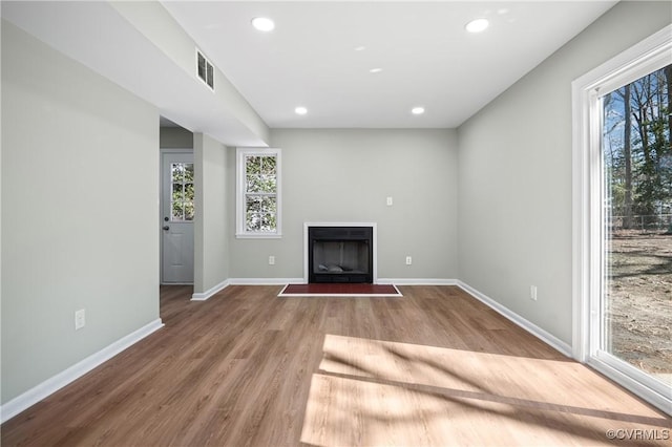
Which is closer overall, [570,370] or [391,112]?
[570,370]

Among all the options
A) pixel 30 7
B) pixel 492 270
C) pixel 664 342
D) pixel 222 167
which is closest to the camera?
pixel 30 7

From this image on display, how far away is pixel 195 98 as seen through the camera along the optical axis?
9.12 ft

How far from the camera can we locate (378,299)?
408cm

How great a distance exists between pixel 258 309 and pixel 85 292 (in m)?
1.78

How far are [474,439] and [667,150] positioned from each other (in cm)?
193

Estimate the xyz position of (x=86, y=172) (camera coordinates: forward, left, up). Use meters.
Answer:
(2.18, 1.74, 0.35)

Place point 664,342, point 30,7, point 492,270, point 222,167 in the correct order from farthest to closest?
point 222,167 > point 492,270 > point 664,342 > point 30,7

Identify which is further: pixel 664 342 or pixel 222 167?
pixel 222 167

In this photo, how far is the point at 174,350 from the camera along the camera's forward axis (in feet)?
8.25

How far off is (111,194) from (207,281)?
2.00 m

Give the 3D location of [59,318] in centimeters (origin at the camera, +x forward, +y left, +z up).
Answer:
(196, 173, -59)

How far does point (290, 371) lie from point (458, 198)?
377 centimetres

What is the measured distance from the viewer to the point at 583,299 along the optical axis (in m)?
2.27

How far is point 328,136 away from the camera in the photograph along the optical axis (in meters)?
4.90

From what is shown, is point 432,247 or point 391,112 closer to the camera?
point 391,112

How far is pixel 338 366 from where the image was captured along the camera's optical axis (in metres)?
2.23

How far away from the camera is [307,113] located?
415 cm

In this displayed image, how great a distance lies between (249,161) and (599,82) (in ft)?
14.0

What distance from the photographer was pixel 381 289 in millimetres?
4586

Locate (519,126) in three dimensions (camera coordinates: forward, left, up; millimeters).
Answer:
(3107, -1814, 962)

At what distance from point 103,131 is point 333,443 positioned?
8.44 ft

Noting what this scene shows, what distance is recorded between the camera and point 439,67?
284 cm
